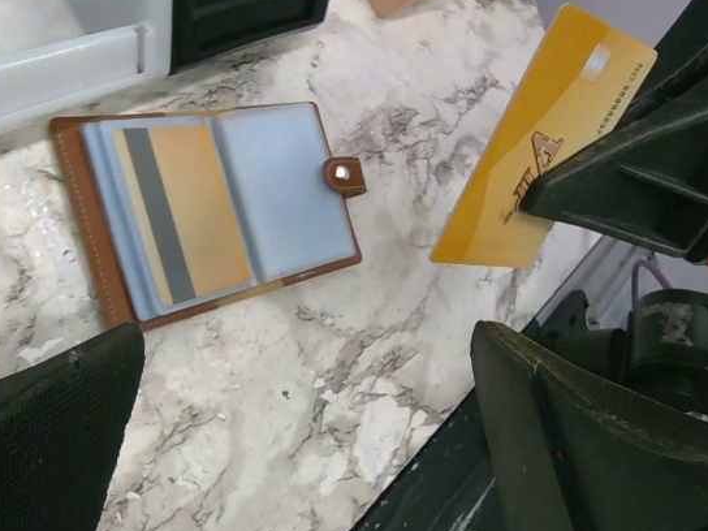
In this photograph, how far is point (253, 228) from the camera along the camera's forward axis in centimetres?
30.6

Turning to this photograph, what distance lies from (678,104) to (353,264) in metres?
0.20

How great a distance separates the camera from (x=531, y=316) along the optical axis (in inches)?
20.33

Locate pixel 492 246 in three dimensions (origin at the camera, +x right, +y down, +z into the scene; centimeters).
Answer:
(4.8, -0.7, 19.8)

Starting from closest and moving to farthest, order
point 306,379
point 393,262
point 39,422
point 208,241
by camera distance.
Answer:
point 39,422
point 208,241
point 306,379
point 393,262

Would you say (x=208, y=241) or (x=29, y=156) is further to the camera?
(x=208, y=241)

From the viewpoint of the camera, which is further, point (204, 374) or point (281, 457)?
point (281, 457)

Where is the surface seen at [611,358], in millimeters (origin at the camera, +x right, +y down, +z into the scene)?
(203, 74, 452)

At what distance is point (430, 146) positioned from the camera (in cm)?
45.0

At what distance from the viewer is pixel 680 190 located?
0.682 ft

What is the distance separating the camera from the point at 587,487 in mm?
86

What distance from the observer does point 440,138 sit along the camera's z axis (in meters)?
0.46

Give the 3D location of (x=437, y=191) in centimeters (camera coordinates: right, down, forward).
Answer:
(6.5, -5.8, 44.7)

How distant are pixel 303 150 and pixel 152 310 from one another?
12.7 centimetres

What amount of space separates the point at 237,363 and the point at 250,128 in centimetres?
12.9

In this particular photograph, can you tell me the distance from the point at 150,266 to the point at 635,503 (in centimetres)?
22.8

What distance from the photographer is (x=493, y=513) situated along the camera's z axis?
0.42m

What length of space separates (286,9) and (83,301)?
0.633 ft

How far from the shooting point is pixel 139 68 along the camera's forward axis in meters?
0.25

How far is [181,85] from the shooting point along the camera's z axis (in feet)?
0.98

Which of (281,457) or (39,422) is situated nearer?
(39,422)

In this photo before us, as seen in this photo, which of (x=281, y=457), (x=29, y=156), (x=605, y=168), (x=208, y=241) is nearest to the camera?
(x=605, y=168)

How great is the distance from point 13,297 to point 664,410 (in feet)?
0.77
